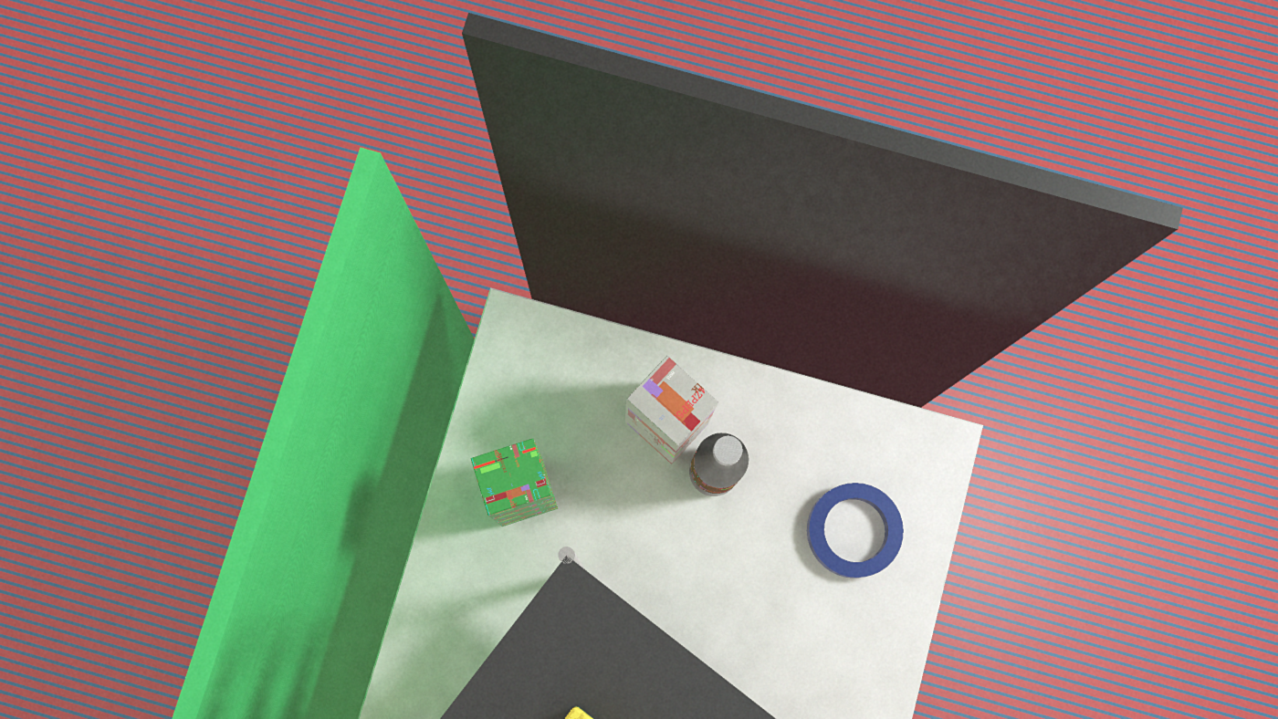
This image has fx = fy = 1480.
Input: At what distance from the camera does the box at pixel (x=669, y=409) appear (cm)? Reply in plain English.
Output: The z-distance from the camera to the box at pixel (x=669, y=409) is 160 cm.
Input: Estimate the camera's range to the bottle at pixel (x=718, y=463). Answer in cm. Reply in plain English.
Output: Relative to the camera, the bottle at pixel (x=718, y=463) sits at a depth of 158 cm.
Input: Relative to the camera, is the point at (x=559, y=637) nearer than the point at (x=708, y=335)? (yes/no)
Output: Yes
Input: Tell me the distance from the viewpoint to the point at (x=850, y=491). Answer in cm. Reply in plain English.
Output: The point at (x=850, y=491) sits 176 cm from the camera.
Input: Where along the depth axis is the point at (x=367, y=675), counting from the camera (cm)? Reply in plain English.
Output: Measured from the camera, the point at (x=367, y=675) is 218 cm away.
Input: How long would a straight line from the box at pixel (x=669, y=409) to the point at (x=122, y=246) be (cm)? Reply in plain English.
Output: The distance separating the box at pixel (x=669, y=409) and the point at (x=122, y=246) is roughly 148 cm.
